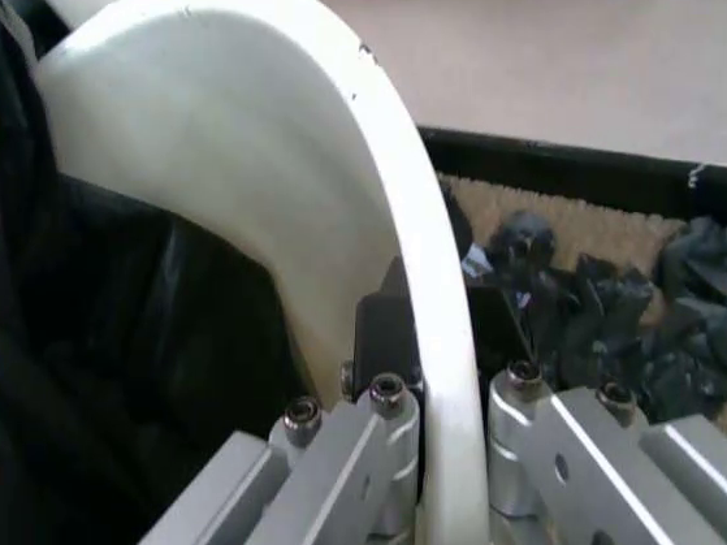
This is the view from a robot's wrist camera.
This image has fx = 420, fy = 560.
farther of the point at 669,324 and the point at 312,234 ... the point at 669,324
farther of the point at 172,56 and the point at 650,376 ... the point at 650,376
farther of the point at 497,161 and the point at 575,98 ... the point at 497,161
camera range to the point at 472,1 ... 12.4 inches
d(the point at 575,98, the point at 172,56) ... 11.9 inches
